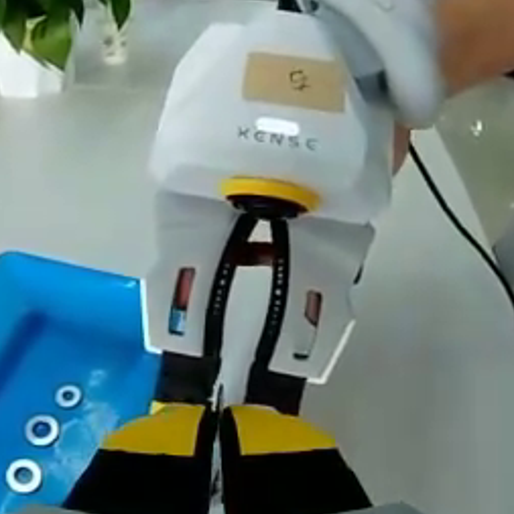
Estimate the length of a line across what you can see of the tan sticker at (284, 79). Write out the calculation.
True span ≈ 2.5 cm
Endpoints: (244, 74), (345, 89)
Apparent span = √((345 − 244)² + (89 − 74)²) = 102 px
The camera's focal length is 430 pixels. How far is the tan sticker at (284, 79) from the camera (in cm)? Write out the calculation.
Distance = focal length × true span / apparent span = 430 × 2.5 / 102 = 10.5 cm
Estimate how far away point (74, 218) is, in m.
0.364
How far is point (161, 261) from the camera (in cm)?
16.7
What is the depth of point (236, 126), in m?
0.100
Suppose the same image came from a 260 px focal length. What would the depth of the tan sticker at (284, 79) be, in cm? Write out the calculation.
Distance = focal length × true span / apparent span = 260 × 2.5 / 102 = 6.4 cm
